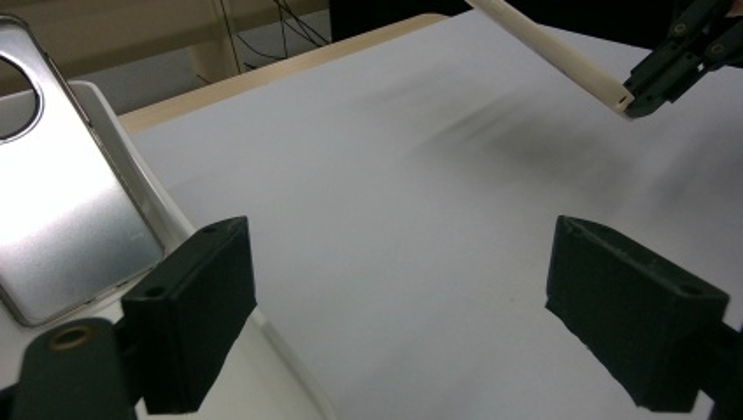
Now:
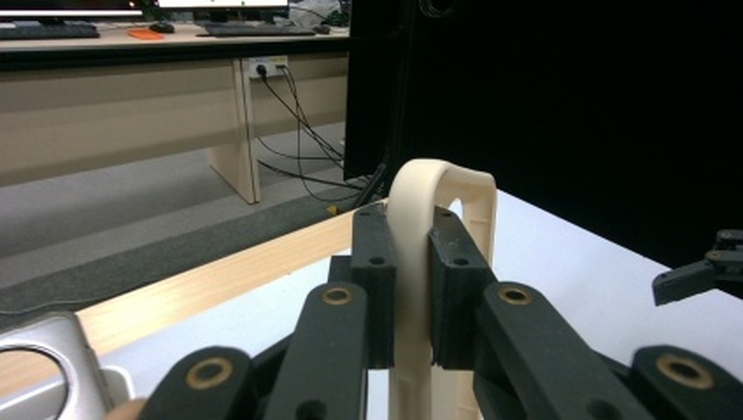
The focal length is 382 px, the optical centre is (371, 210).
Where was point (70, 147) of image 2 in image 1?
hidden
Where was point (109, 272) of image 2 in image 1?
hidden
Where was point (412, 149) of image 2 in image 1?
hidden
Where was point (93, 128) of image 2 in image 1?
[63, 29]
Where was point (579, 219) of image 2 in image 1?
hidden
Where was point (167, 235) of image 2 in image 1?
hidden
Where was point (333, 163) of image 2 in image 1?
hidden
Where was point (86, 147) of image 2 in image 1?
[61, 52]
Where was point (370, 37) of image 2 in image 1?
out of view
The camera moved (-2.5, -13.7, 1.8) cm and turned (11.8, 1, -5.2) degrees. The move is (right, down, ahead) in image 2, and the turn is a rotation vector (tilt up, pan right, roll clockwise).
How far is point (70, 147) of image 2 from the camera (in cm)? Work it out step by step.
In image 1: hidden, so can't triangulate
Depth ≈ 129.4 cm
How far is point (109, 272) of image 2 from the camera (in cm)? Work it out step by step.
In image 1: hidden, so can't triangulate
Depth ≈ 138.8 cm
